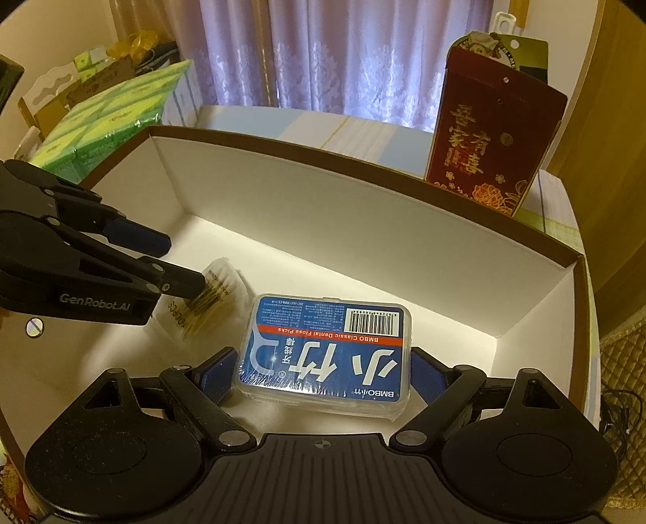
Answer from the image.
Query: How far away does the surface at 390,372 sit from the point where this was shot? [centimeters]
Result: 11.5 centimeters.
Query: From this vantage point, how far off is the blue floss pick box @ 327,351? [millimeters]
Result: 123 millimeters.
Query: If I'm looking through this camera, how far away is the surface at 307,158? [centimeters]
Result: 17.0 centimeters.
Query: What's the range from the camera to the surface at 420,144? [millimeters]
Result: 360 millimeters.
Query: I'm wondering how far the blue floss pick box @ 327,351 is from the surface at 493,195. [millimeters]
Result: 230 millimeters.
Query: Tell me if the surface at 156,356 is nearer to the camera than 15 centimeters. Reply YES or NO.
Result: NO.
